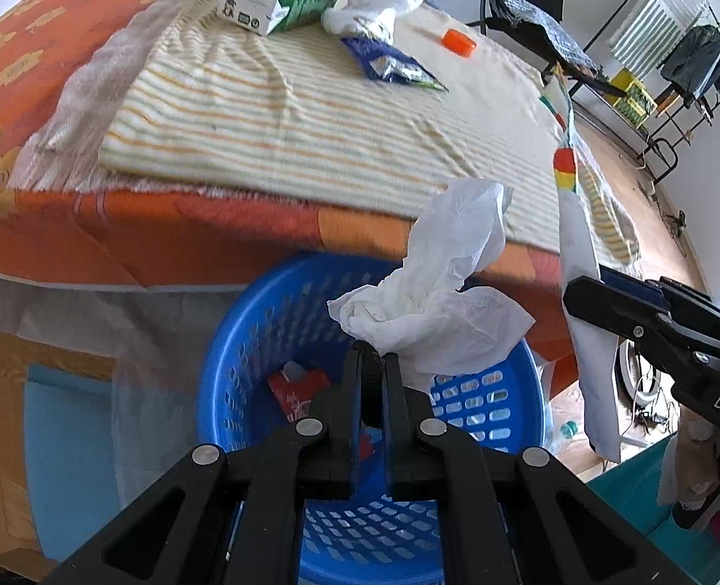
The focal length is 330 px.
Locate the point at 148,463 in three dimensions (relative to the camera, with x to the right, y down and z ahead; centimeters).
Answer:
(-26.5, 21.8, 31.4)

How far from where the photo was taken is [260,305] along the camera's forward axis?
0.209 m

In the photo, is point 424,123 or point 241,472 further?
point 424,123

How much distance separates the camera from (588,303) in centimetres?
11.8

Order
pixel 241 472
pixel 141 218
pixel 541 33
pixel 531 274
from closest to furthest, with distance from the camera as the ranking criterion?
pixel 241 472
pixel 141 218
pixel 531 274
pixel 541 33

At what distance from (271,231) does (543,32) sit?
3.773 feet

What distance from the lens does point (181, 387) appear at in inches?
14.66

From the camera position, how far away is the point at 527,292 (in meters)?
0.240

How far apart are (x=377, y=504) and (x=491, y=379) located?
0.190 m

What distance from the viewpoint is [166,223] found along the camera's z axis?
0.146 metres

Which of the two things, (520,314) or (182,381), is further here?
(182,381)

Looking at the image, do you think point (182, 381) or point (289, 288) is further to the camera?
point (182, 381)

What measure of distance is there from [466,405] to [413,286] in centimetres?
23.4

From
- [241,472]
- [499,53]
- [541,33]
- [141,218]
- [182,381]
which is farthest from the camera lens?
[541,33]

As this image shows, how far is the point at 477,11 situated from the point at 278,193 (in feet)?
6.787

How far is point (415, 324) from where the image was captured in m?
0.117

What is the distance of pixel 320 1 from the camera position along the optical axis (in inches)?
8.69

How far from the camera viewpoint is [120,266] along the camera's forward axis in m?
0.212

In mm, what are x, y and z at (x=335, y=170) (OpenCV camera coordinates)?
(-14, -70, 183)

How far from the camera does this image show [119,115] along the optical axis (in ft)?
0.423

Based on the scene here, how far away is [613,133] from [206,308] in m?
2.901

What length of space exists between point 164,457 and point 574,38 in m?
2.522

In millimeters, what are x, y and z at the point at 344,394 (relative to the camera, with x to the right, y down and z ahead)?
(-4, 29, 93)
